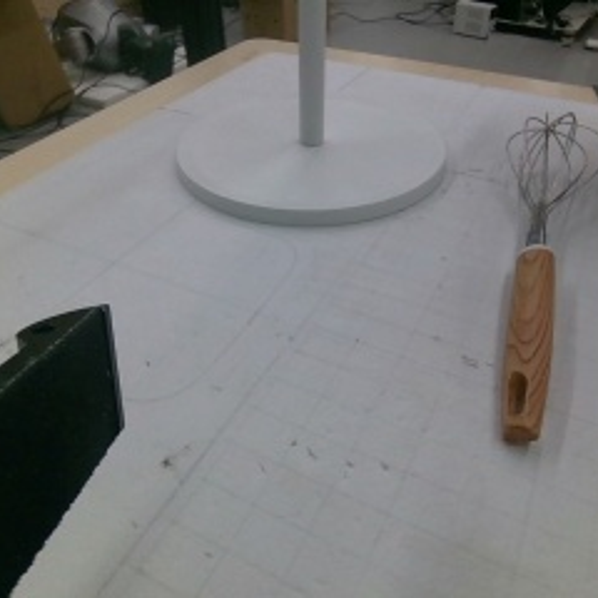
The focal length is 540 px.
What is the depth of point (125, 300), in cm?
30.0
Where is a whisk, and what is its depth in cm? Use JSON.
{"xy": [556, 150], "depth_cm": 44.5}
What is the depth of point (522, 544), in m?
0.197
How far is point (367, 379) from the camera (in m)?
0.257
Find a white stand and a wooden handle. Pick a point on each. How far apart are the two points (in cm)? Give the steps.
White stand: pixel (340, 173), depth ≈ 38.8 cm
Wooden handle: pixel (526, 350), depth ≈ 24.7 cm
Gap across the image ≈ 14.0 cm
Depth gap = 38.8 - 24.7 = 14.1 cm
Straight-line distance = sqrt(gap across the image^2 + depth gap^2) = sqrt(14.0^2 + 14.1^2) = 19.9 cm
